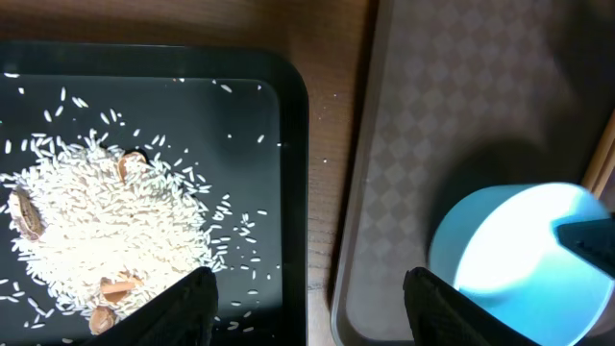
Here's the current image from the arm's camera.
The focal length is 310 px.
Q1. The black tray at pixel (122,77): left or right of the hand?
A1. left

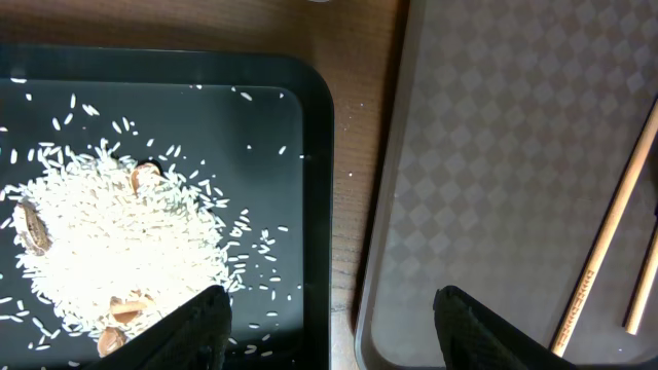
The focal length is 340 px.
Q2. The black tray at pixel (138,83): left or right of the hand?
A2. left

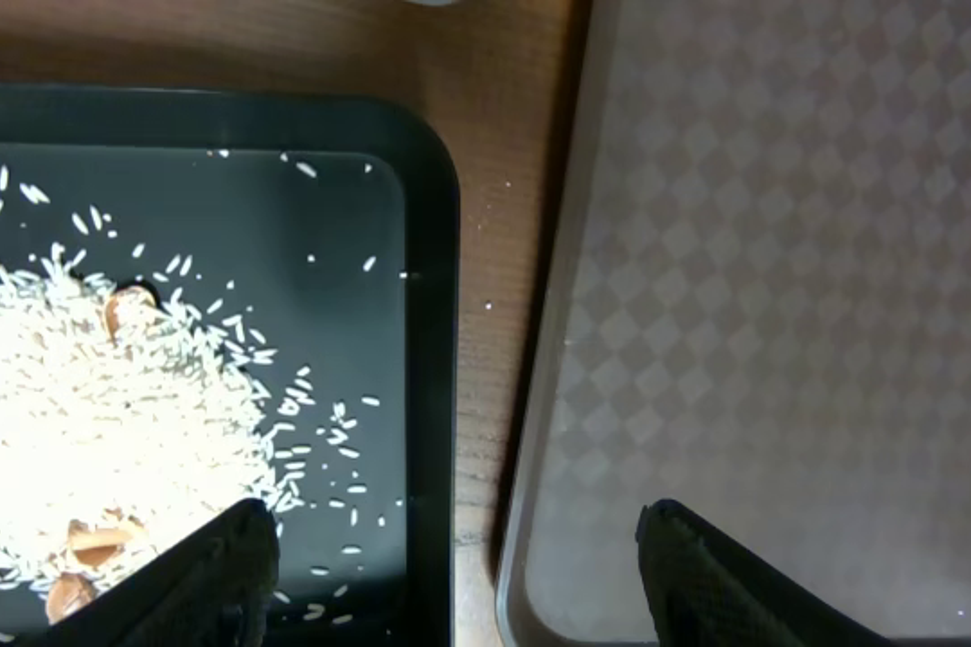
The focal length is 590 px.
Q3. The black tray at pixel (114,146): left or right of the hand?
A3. left

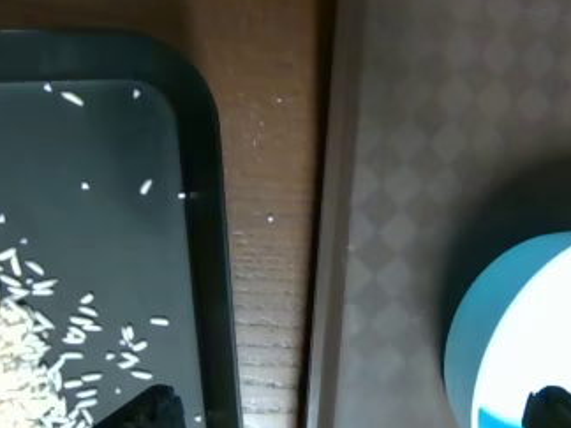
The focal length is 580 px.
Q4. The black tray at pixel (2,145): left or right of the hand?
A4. left

